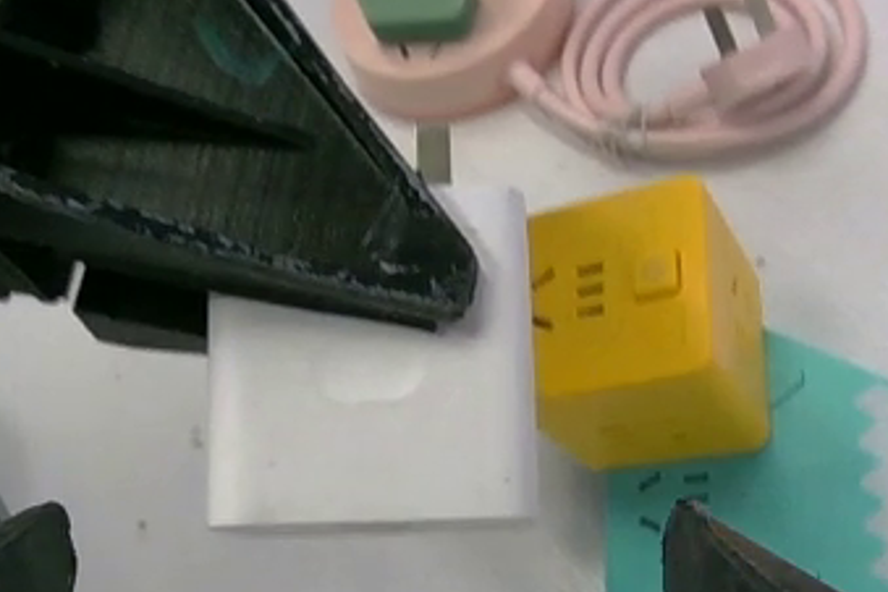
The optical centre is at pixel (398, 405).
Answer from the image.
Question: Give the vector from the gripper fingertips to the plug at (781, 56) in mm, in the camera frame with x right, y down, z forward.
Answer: 135, -137, 198

